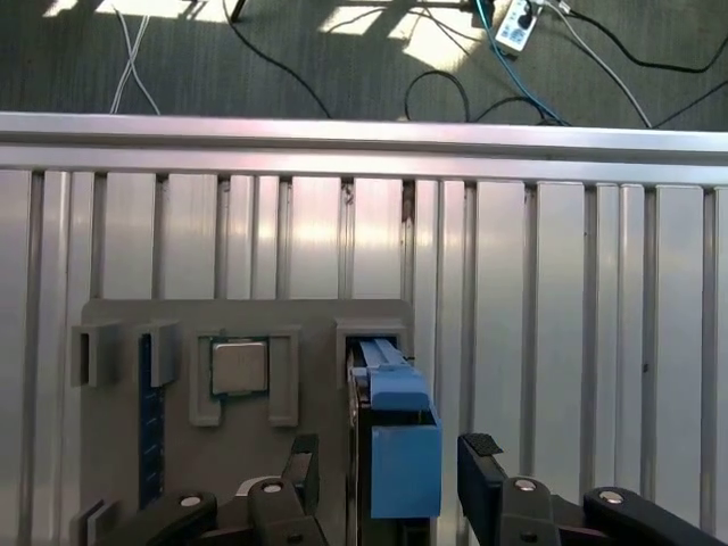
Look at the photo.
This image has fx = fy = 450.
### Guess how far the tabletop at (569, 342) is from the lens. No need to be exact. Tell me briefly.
The tabletop at (569, 342) is at a depth of 12 in.

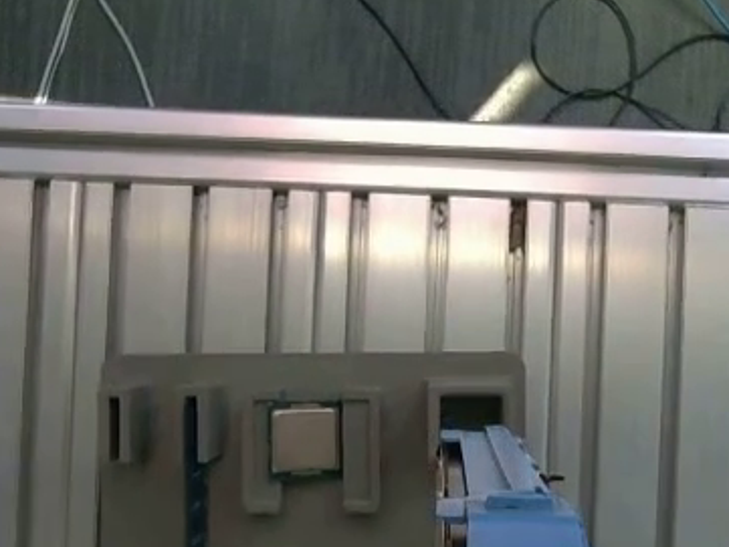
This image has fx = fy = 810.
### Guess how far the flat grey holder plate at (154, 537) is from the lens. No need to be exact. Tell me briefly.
The flat grey holder plate at (154, 537) is at a depth of 16 in.

